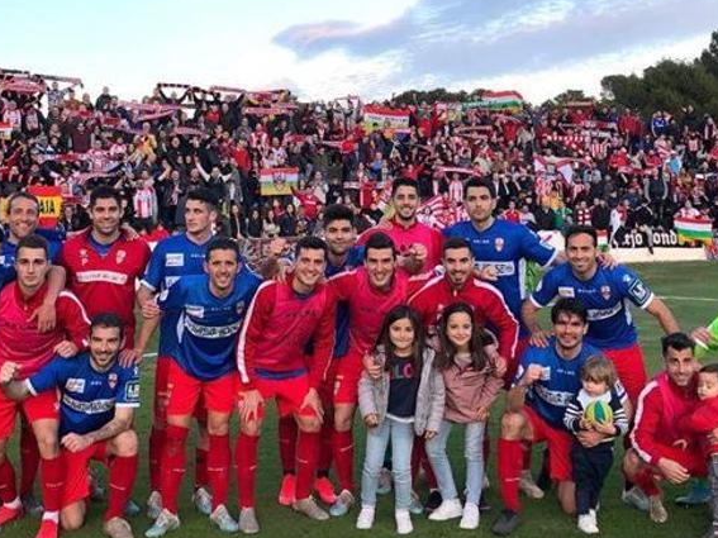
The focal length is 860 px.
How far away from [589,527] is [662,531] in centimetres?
47

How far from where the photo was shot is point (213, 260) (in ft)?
18.7

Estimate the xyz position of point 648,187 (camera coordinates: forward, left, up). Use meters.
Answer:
(29.81, -10.19, 2.85)

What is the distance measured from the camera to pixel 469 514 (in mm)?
5558

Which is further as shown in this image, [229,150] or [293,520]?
[229,150]

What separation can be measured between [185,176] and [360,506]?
58.9ft

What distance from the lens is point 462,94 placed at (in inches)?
3072

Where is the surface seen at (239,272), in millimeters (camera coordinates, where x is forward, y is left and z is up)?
(5972, 825, -26)

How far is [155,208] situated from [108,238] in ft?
53.4

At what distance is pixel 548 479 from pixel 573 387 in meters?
1.02

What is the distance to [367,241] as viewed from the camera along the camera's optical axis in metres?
6.04

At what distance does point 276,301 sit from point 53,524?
199 cm

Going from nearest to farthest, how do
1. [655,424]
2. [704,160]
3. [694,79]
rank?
[655,424]
[704,160]
[694,79]

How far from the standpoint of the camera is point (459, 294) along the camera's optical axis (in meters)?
6.15

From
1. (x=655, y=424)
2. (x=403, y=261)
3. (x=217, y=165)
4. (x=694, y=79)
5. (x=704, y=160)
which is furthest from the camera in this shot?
(x=694, y=79)

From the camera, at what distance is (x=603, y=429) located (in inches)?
215

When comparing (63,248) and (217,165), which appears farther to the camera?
(217,165)

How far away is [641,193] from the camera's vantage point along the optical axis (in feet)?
96.0

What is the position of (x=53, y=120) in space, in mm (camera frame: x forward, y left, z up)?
(24765, 8760, 4259)

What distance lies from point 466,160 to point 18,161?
1488 cm

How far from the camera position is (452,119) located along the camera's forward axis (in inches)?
1360

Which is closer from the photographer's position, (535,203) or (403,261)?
(403,261)

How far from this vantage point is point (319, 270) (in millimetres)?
5896
